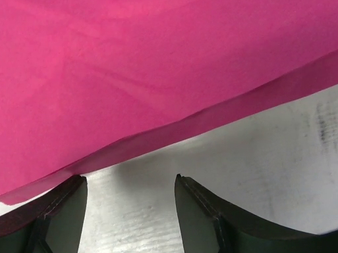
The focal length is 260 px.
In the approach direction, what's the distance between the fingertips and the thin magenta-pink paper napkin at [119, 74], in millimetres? Roughly 16 mm ahead of the tips.
